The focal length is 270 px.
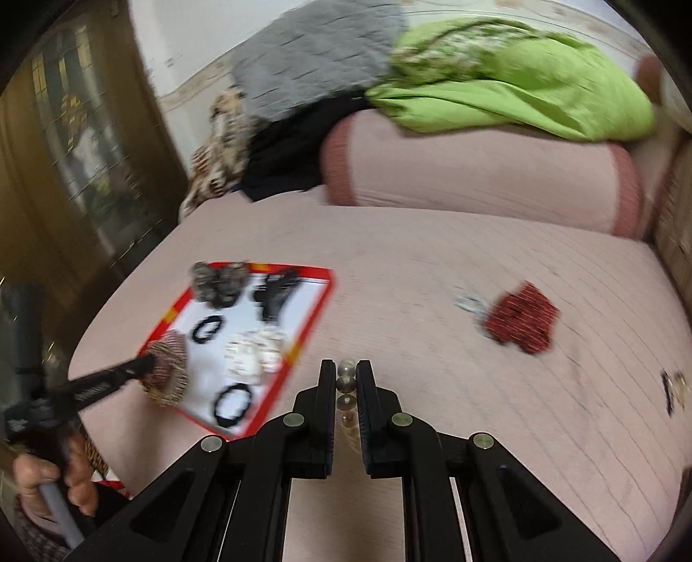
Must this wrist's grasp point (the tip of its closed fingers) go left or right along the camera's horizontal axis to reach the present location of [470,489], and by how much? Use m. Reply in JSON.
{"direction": "right", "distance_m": 0.035}

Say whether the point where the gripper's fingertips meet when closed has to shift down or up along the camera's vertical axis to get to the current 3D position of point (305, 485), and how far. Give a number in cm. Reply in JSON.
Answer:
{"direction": "down", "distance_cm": 14.0}

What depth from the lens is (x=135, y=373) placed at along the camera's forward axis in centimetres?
17.4

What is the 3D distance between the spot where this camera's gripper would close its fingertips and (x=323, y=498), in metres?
0.160

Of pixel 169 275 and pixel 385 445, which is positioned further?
pixel 169 275

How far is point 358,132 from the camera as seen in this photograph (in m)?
0.524

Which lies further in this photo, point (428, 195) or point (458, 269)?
point (428, 195)

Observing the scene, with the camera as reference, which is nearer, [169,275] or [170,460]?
[170,460]

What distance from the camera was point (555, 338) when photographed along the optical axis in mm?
245

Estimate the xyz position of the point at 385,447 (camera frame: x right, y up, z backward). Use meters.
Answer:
(0.013, -0.045, -0.071)

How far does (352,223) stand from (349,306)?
228mm

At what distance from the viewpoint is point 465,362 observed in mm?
266

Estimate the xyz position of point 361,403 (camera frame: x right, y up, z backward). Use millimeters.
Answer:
(7, -37, -90)

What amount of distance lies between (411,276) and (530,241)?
0.236 meters

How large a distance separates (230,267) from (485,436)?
40.9 centimetres

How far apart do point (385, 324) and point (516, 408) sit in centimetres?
18.7

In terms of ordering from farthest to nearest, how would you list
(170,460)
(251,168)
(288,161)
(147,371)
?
1. (251,168)
2. (288,161)
3. (170,460)
4. (147,371)

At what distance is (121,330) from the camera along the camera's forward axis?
44.8 cm

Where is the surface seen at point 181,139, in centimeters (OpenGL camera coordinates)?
(-76.2, 75.7, -92.8)

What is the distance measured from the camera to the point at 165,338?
33.7 cm

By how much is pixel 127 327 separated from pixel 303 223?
0.466 m

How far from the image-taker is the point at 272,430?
7.2 cm

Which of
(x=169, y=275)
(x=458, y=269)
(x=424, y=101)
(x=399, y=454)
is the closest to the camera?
(x=399, y=454)

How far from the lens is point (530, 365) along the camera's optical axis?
238 millimetres

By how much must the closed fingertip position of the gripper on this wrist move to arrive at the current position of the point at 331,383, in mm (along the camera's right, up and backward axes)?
(-5, 3, 28)

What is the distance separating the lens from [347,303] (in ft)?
1.201

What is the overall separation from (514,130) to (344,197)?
0.423 m
